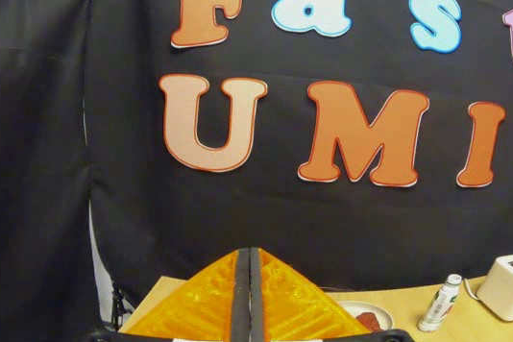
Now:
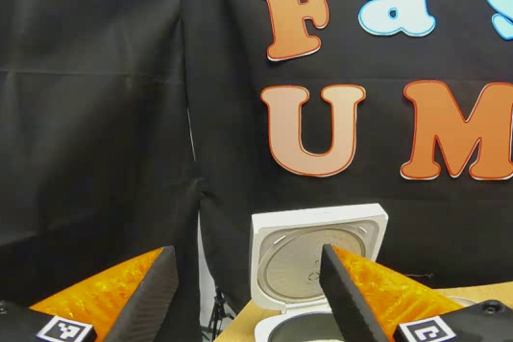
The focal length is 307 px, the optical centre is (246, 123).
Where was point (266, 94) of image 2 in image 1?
[165, 82]
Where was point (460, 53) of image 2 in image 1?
[371, 57]
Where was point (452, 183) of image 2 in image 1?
[352, 187]
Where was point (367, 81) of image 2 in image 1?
[271, 76]
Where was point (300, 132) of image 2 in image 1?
[196, 123]
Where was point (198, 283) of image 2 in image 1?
[94, 277]
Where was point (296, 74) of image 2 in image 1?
[198, 63]
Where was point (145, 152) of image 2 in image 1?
[33, 136]
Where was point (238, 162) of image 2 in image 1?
[132, 152]
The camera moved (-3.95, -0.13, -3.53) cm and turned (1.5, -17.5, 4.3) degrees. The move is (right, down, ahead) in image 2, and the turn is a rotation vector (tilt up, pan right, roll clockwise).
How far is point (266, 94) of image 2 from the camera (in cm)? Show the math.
In image 1: (165, 82)
Lens distortion: too large to triangulate
Depth by eye ≈ 90.8 cm
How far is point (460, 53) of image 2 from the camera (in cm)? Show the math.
In image 1: (371, 57)
Lens distortion: too large to triangulate
Depth by eye ≈ 68.8 cm
